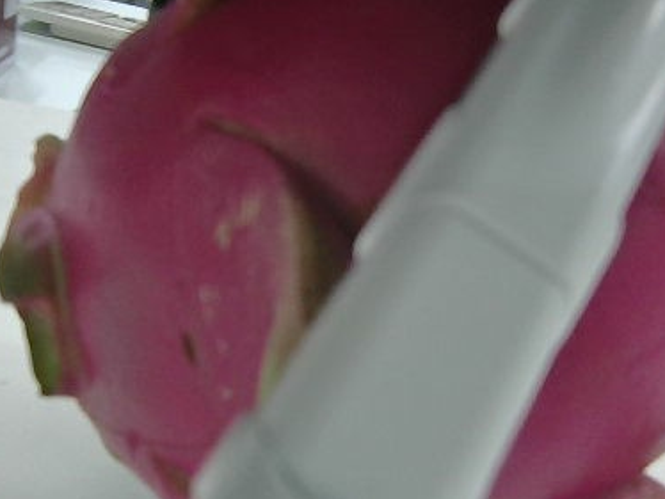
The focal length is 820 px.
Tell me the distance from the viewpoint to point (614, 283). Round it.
10 cm.
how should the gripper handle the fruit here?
Gently, so the skin doesn't bruise.
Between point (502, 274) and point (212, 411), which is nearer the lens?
Point (502, 274).
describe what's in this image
A close-up of a pink dragon fruit on a white surface, with a grey gripper finger crossing in front of it.
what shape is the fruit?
It's rounded, with leafy scales sticking out from its skin.
